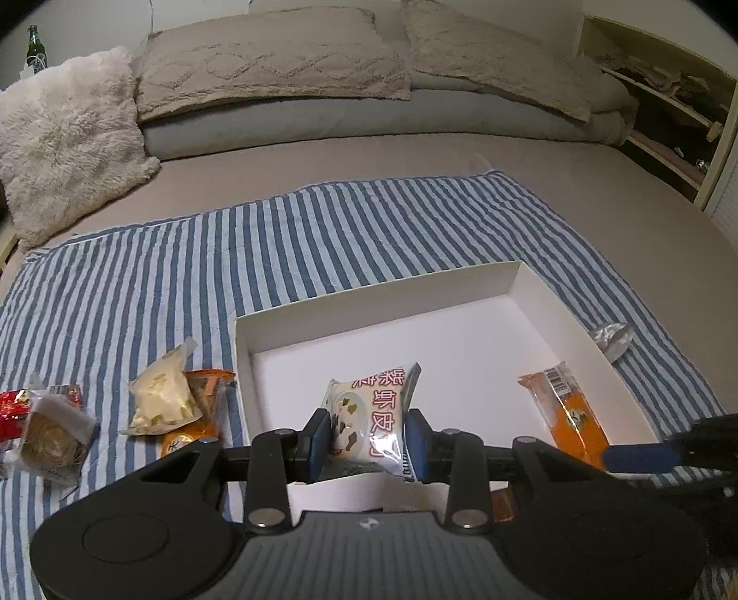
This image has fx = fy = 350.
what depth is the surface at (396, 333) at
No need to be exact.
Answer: roughly 347mm
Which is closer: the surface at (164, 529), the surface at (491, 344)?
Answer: the surface at (164, 529)
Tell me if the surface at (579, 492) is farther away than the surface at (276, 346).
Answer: nope
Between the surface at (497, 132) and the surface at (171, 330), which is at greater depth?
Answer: the surface at (497, 132)
